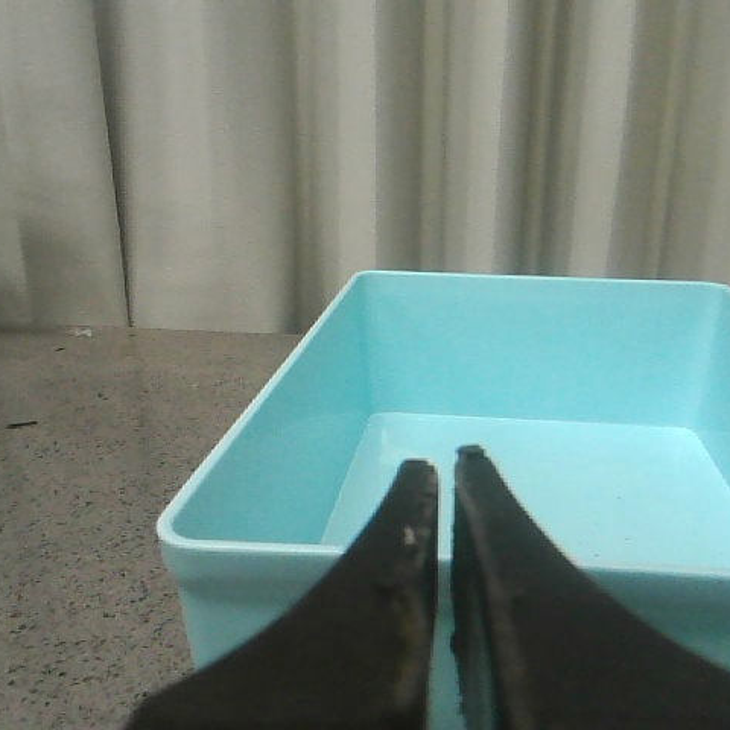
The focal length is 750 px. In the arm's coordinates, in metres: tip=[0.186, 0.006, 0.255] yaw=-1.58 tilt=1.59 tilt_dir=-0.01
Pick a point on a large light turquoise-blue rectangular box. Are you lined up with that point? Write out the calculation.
Large light turquoise-blue rectangular box: pixel (694, 457)
Where the gripper would land if lowered vertically: below the image
Offset right in the image: about 0.167 m
Offset up in the image: about 0.301 m
Image right, in the arm's axes = (cos(yaw), sin(yaw)) = (cos(-1.58), sin(-1.58)) = (-0.009, -1.000)
Image up, in the arm's axes = (-sin(yaw), cos(yaw)) = (1.000, -0.009)
Move = offset right * image right + offset up * image up = 0.167 * (-0.009, -1.000) + 0.301 * (1.000, -0.009) = (0.299, -0.170) m
Target = tip + move = (0.186, 0.006) + (0.299, -0.170) = (0.485, -0.164) m
Length of the move = sqrt(0.299^2 + (-0.170)^2) = 0.344 m
Lined up (within 0.02 m)? 0.344 >= 0.02, so no
